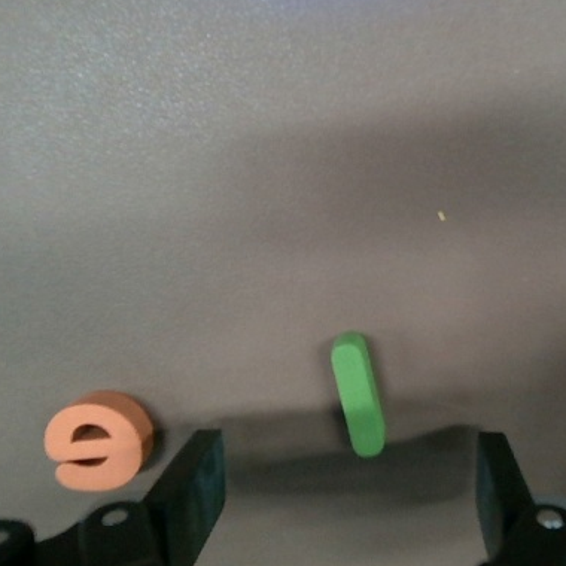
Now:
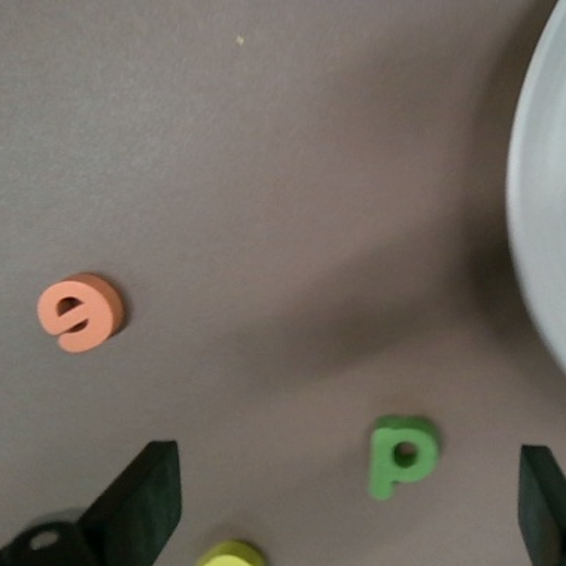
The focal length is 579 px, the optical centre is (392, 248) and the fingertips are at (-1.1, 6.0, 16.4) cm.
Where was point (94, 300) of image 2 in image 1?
[123, 434]
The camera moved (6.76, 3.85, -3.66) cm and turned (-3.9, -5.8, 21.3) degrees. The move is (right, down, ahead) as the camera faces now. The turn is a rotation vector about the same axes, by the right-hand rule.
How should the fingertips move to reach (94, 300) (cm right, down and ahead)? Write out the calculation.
In image 1: (123, 434)
Lens distortion: small
With the camera's turn undone = (123, 434) rotated by (3.9, 5.8, -21.3) degrees = (268, 456)
Shift in x = 268 - 94 = 174 px
Pixels from centre = 268 - 392 = -124 px
Depth = (focal length * move right - pixels from centre * move ahead) / shift = (579 * 6.76 - (-124) * (-3.66)) / 174 = (3914.04 - 453.84) / 174 = 3460.2 / 174 = 19.9 cm
Right of the camera = (x - centre x) * depth / focal length = (94 - 392) * 19.9 / 579 = -10.2 cm
Down from the camera = (y - centre y) * depth / focal length = (300 - 248) * 19.9 / 579 = 1.8 cm
Offset = (right, down, depth) - fingertips = (-10.2, 1.8, 19.9) - (-1.1, 6.0, 16.4) = (-9.1, -4.2, 3.5) cm
Between the fingers? no
